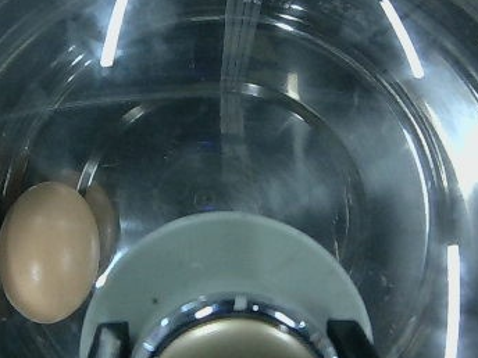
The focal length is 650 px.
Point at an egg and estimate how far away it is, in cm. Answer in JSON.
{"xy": [46, 249], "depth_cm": 26.0}
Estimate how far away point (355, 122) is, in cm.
28.5
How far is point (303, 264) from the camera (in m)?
0.155
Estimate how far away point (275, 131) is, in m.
0.295
